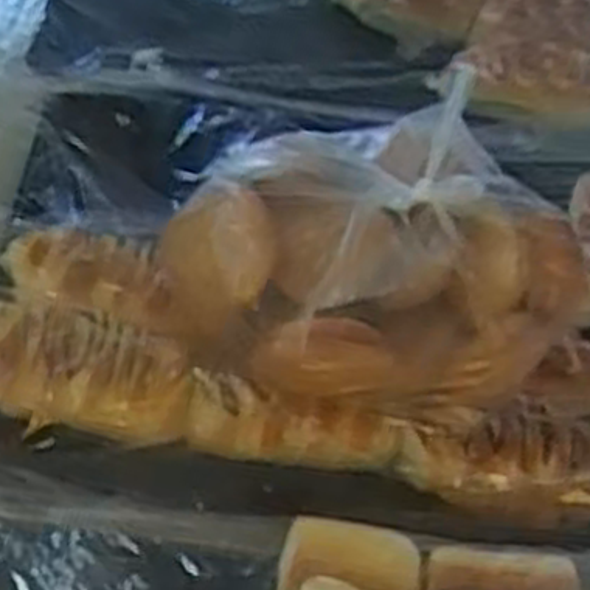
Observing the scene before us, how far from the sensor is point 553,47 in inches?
44.19

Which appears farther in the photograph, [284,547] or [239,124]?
[239,124]

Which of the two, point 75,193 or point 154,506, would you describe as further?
point 75,193

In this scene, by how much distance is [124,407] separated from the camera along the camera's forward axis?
2.553ft

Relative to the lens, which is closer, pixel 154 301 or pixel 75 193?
pixel 154 301

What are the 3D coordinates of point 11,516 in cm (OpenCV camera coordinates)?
(-16.9, 13.2, 71.8)

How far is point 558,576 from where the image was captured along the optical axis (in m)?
0.715

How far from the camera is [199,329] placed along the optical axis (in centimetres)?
78.7

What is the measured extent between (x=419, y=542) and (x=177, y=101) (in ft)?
1.561

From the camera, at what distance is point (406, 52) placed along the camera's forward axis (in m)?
1.147

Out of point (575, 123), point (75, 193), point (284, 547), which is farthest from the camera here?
point (575, 123)

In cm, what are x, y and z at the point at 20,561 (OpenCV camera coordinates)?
(-16.0, 15.5, 70.1)

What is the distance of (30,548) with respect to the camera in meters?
0.704

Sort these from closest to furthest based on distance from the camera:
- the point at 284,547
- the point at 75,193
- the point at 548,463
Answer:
the point at 284,547 < the point at 548,463 < the point at 75,193

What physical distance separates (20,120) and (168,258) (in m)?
0.249

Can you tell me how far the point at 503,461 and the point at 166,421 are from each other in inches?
8.58

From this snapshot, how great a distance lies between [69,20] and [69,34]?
0.95 inches

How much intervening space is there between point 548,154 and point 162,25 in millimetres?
376

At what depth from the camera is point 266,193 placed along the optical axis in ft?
2.529

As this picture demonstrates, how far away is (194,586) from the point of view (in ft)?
2.247

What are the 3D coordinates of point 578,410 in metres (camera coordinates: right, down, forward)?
(0.191, 0.079, 0.845)

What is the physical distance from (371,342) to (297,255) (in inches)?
2.91

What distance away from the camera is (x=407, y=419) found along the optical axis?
0.786 m
